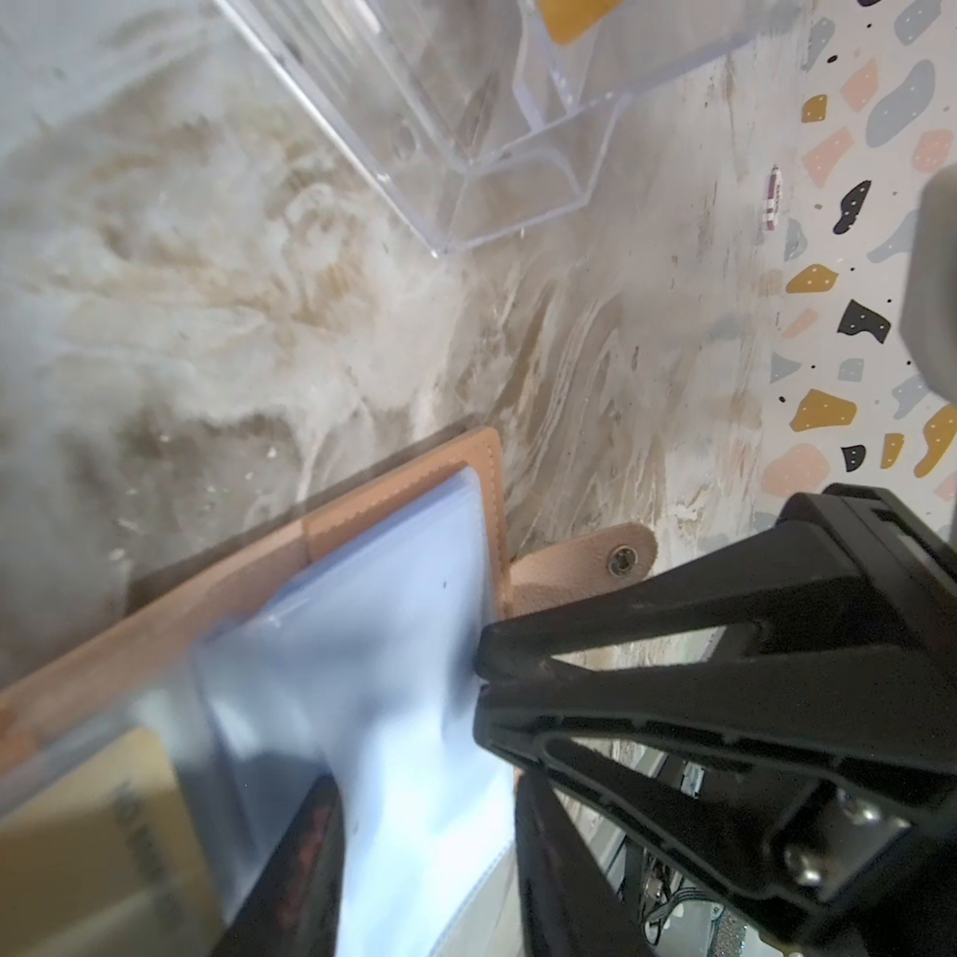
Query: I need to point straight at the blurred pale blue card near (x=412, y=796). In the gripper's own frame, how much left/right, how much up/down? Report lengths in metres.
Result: 0.003 to the left, then 0.020 down
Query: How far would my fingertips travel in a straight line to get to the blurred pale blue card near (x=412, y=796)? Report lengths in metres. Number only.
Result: 0.027
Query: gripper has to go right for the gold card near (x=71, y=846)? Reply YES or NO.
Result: NO
